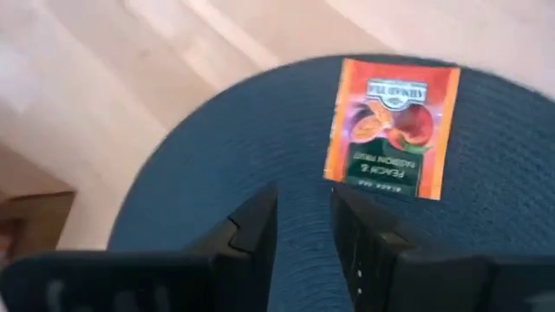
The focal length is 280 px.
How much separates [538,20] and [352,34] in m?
0.101

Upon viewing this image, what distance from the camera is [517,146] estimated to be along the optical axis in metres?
0.156

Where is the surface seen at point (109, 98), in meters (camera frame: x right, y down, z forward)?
(-0.140, -0.047, 0.235)

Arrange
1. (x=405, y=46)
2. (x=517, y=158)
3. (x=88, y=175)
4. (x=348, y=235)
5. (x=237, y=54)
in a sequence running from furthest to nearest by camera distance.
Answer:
(x=88, y=175) → (x=237, y=54) → (x=405, y=46) → (x=517, y=158) → (x=348, y=235)

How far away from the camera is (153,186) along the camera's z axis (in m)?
0.220

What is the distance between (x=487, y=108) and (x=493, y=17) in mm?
55

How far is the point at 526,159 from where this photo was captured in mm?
155

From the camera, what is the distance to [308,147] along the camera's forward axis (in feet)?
0.611

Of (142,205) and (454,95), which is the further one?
(142,205)

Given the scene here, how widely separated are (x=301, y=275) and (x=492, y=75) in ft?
0.545

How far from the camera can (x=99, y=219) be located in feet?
0.761

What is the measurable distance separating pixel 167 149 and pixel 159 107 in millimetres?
35

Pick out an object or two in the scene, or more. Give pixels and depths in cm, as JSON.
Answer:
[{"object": "blue disc", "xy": [217, 173], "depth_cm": 20.3}, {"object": "orange sachet", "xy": [391, 130], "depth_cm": 17.3}]

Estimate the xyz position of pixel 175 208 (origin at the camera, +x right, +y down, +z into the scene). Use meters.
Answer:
(-0.077, 0.040, 0.214)

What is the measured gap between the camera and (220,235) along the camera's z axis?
0.218 feet

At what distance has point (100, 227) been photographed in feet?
0.759

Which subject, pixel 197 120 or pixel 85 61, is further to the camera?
pixel 85 61

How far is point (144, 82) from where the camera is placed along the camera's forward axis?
0.743 feet
